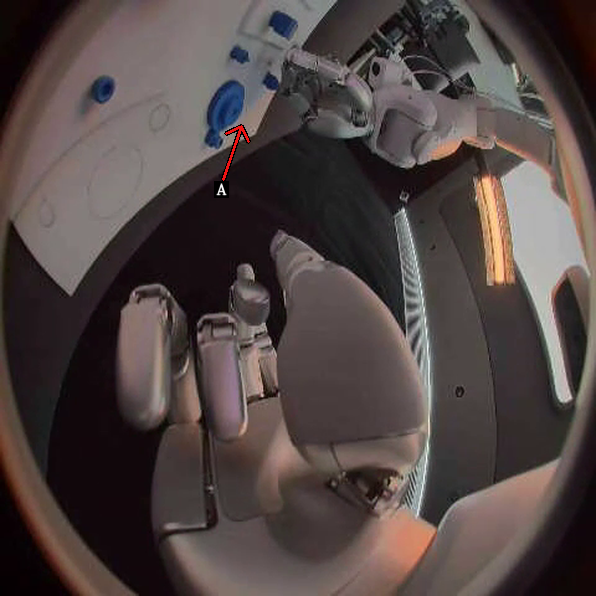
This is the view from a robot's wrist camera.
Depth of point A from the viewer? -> ~236 mm
